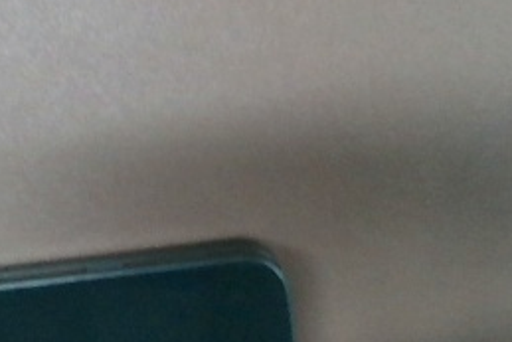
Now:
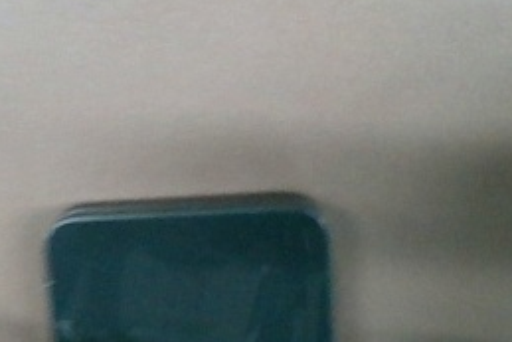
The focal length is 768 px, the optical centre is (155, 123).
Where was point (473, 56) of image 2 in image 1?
out of view
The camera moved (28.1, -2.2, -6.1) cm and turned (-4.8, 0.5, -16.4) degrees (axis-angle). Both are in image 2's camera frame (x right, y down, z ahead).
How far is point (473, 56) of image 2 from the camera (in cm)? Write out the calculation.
Same point in image 1: out of view, so can't triangulate
Estimated depth ~ 19.5 cm
